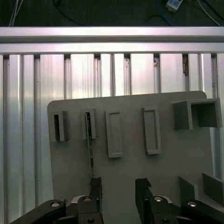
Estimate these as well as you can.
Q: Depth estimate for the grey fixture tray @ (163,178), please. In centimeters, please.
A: 23.4 cm
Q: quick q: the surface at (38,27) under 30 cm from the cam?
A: Yep
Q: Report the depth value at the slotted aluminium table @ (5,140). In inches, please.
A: 9.2 in
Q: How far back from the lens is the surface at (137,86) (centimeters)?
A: 24.6 cm
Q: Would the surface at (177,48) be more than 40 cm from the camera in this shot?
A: Nope
